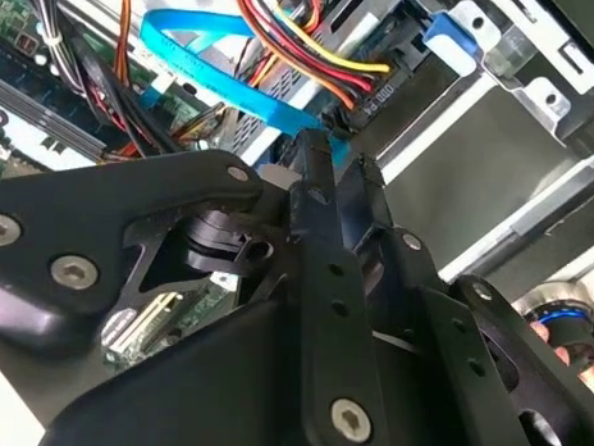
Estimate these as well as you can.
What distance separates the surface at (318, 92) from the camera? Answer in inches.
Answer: 6.5 in.
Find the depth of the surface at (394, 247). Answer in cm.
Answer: 12.0 cm.
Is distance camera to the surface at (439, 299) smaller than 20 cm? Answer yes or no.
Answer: Yes.
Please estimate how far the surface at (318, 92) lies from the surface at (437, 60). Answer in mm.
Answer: 38 mm.
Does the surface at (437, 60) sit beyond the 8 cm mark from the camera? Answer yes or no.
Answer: Yes.
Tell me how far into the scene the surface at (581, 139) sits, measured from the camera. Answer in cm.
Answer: 15.1 cm.
